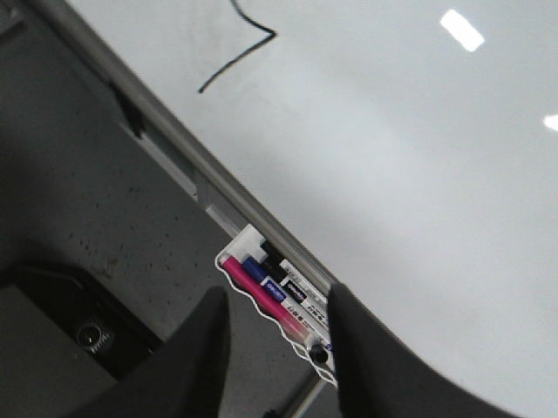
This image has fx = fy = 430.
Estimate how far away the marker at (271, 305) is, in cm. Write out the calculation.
Real span ≈ 13.2 cm
Opposite edges: (222, 256), (305, 339)
Span in pixels = √((305 - 222)² + (339 - 256)²) = 117 px
Depth = focal length × real span / span in pixels = 430 × 13.2 / 117 = 48.5 cm
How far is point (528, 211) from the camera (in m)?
0.257
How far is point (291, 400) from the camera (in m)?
1.085
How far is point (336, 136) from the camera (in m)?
0.291
